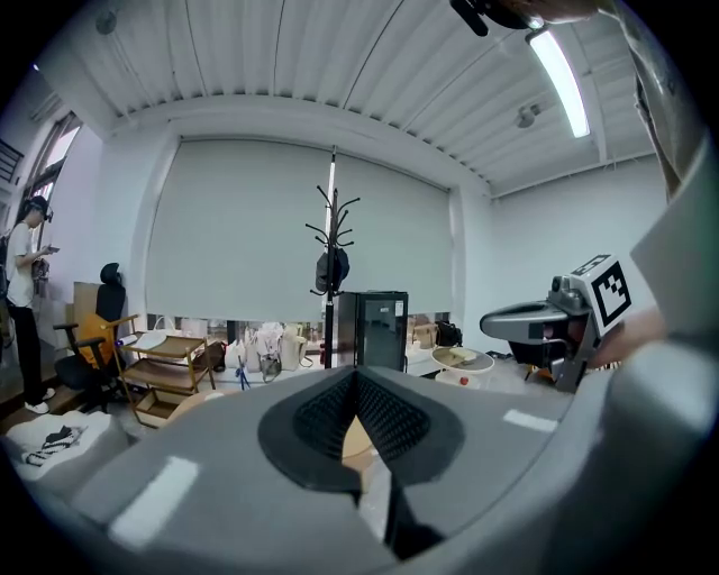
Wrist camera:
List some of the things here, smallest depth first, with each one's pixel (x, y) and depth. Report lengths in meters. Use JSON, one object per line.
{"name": "black mini fridge", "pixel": [371, 326], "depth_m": 1.063}
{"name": "black coat rack", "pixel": [338, 215], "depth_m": 1.085}
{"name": "white bag", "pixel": [231, 354], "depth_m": 1.110}
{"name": "white bag", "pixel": [252, 363], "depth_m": 1.137}
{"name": "round white table", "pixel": [455, 371], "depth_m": 1.216}
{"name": "white bag", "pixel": [269, 336], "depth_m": 1.284}
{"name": "white bag", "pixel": [292, 346], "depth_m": 1.289}
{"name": "black bag", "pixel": [448, 335], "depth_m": 1.911}

